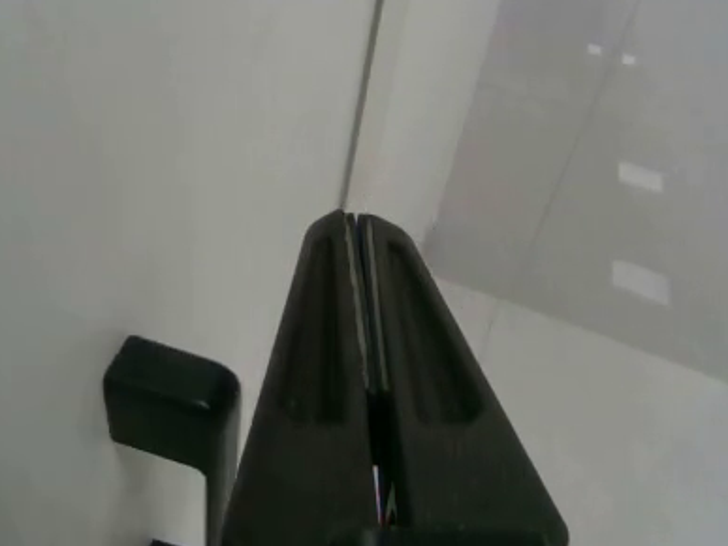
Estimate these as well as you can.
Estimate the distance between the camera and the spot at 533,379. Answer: 114.0 cm.
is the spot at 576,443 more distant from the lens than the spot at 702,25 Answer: Yes.
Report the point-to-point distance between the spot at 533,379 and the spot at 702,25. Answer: 61.8 cm.
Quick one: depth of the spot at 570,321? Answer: 119.8 cm.
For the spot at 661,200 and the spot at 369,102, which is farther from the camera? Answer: The spot at 661,200.
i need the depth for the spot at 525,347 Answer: 120.7 cm.
